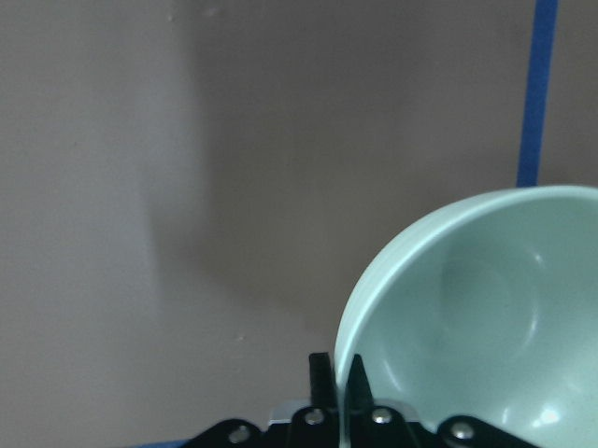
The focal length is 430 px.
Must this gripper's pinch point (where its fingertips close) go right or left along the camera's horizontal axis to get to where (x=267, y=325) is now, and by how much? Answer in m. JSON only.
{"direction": "left", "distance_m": 0.027}

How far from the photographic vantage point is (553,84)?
183 millimetres

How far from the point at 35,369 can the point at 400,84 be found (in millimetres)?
192

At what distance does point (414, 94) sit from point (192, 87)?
87mm

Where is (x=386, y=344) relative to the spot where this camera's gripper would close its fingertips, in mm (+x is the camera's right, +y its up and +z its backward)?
(23, 7, -21)

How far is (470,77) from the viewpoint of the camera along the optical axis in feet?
0.580

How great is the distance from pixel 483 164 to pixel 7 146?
189mm

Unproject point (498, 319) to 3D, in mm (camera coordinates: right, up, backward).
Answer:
(86, -41, -189)

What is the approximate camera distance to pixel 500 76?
7.02 inches

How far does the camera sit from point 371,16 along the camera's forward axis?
0.541ft

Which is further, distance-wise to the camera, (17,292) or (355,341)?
(17,292)

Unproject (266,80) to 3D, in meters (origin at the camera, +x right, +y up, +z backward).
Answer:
(-0.013, 0.055, -0.165)

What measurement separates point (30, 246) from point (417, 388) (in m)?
0.169

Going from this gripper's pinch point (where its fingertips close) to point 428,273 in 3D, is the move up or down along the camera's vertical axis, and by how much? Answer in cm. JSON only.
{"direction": "up", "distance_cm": 3.7}

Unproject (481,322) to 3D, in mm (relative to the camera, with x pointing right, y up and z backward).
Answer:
(79, -42, -190)

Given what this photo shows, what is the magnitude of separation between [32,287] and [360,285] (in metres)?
0.130

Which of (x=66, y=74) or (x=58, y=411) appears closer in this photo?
(x=66, y=74)

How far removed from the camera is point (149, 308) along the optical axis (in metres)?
0.182

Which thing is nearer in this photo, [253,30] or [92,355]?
[253,30]

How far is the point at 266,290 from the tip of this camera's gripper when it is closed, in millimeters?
48

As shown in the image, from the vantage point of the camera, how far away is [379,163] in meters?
0.180

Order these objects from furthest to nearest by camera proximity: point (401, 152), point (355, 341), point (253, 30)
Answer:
point (401, 152) > point (253, 30) > point (355, 341)

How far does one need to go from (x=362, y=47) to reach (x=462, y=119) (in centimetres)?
5.2

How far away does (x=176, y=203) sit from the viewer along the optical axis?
17.2 centimetres

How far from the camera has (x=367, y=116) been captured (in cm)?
17.5

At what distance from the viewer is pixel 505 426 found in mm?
184

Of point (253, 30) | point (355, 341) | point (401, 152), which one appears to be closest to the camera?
point (355, 341)
